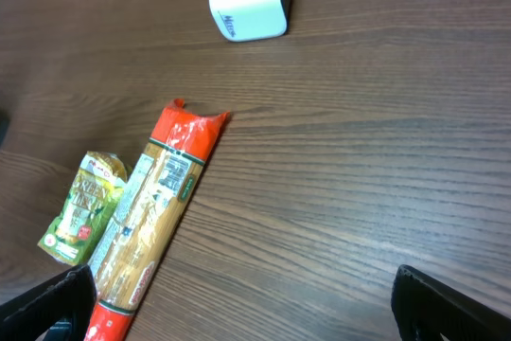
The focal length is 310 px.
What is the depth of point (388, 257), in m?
0.26
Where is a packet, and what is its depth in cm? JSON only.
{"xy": [76, 230], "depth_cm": 35.6}
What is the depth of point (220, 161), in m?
0.36
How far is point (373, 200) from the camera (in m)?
0.28
